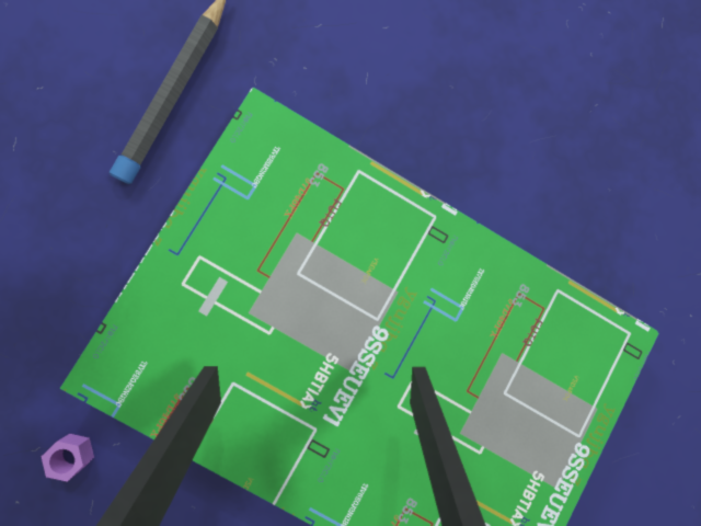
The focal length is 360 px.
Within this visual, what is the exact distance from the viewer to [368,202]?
165 millimetres

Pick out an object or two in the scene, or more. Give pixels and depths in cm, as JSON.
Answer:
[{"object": "pencil", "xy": [168, 94], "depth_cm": 17.5}, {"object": "book", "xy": [344, 332], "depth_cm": 16.1}, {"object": "nut", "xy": [58, 461], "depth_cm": 16.8}]

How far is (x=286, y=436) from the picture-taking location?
15.6 centimetres

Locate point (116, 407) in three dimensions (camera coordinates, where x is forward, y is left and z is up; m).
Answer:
(0.151, 0.097, -0.060)

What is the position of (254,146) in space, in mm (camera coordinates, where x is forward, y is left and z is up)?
(162, 43, 52)

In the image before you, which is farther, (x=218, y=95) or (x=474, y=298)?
(x=218, y=95)

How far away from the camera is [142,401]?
0.498 ft

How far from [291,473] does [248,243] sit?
0.331ft

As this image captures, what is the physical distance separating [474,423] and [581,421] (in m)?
0.051

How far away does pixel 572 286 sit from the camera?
171mm

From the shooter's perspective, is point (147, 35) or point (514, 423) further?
point (147, 35)

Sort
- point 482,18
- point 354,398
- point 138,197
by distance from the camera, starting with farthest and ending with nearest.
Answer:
point 482,18 → point 138,197 → point 354,398

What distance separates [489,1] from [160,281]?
0.226m

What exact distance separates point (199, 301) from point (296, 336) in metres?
0.044

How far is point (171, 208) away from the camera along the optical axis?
0.182 m

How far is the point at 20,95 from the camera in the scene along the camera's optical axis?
0.178 meters

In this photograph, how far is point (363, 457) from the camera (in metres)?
0.158

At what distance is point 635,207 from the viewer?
203 millimetres
